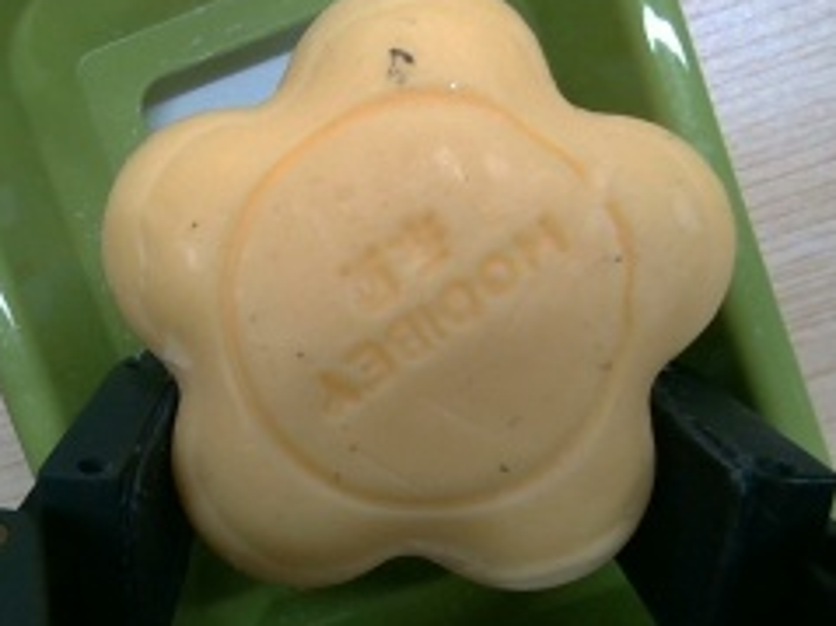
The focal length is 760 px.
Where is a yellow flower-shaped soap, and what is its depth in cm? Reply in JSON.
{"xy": [418, 250], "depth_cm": 6.4}
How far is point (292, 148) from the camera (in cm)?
6.6
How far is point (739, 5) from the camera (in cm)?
12.0
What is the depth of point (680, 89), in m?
0.090
